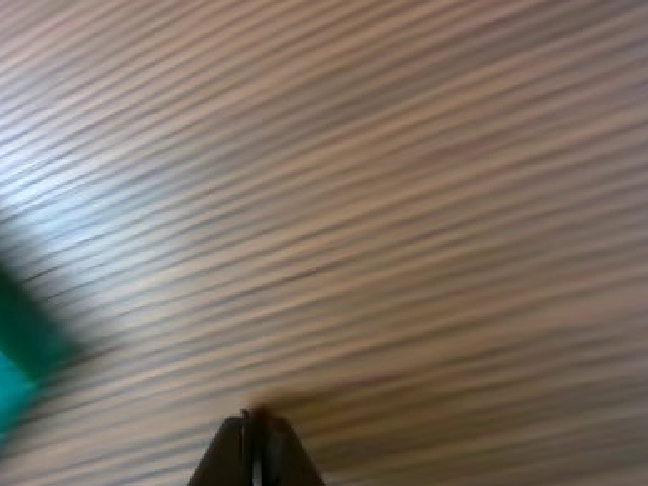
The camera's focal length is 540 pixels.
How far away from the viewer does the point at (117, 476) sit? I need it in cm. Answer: Roughly 10.4 centimeters.
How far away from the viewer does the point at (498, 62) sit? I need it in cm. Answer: Roughly 8.5 centimeters.
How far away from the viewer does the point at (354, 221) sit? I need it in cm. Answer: Roughly 9.1 centimeters.
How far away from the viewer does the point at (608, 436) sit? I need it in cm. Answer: Roughly 9.1 centimeters.
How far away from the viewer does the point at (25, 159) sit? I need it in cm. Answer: Roughly 9.6 centimeters.
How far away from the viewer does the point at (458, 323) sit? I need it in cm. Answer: Roughly 9.1 centimeters.
